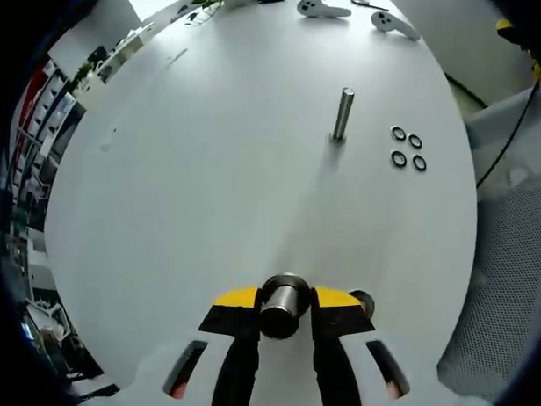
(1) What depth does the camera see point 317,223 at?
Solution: Roughly 14.5 cm
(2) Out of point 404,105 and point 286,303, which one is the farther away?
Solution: Point 404,105
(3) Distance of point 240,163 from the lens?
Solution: Roughly 17.2 cm
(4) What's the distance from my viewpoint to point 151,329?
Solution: Roughly 14.0 cm
